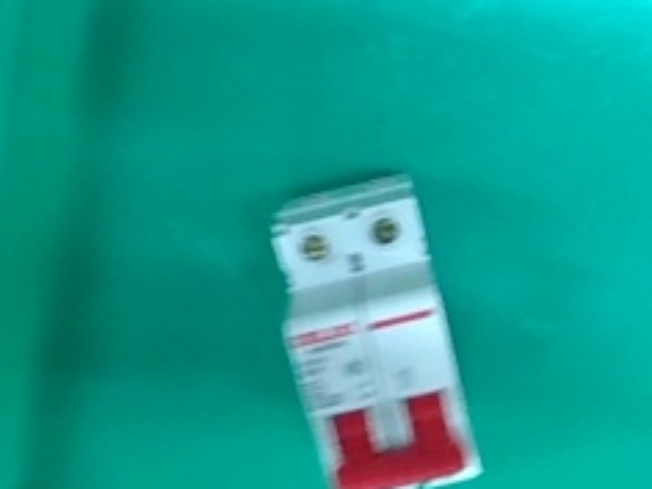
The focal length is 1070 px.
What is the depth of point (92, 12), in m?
0.288
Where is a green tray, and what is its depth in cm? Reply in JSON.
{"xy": [6, 482], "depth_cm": 32.0}
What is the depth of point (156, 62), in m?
0.292
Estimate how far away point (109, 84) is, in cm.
29.3
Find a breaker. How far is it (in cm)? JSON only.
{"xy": [374, 341], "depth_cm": 25.6}
